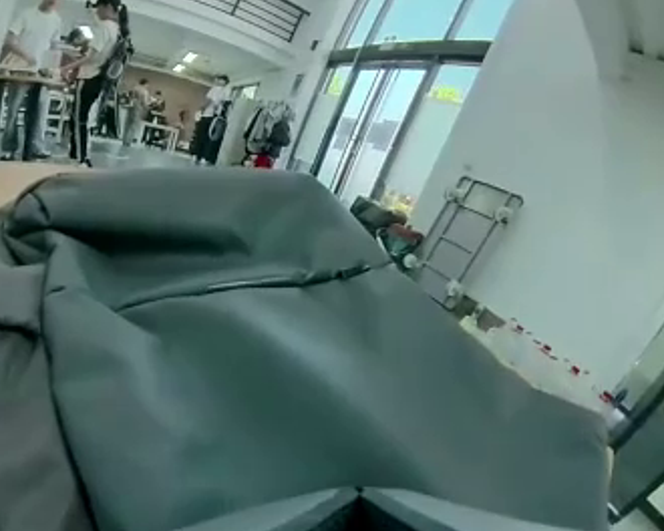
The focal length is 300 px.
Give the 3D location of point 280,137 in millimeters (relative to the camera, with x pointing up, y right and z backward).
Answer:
(2301, -916, -5437)

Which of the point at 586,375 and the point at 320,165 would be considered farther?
the point at 320,165

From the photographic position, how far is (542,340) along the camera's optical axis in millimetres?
1931

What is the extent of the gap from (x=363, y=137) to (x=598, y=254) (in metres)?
3.463

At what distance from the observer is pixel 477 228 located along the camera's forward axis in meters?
2.441

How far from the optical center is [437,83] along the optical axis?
347.4 centimetres

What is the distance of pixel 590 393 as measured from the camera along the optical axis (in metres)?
1.498

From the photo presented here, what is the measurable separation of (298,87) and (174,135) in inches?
151.90

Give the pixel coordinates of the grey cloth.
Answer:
(238, 363)

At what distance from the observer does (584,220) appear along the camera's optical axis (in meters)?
1.864

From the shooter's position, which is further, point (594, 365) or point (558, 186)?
point (558, 186)

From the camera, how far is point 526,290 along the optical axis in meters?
2.112

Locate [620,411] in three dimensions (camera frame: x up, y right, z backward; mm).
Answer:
(-894, 1997, -1398)

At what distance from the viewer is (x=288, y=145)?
5.482m

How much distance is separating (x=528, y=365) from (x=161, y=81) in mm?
8988

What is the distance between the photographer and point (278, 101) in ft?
17.731

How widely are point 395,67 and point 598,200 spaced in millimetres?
3372

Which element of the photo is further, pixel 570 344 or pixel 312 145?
pixel 312 145
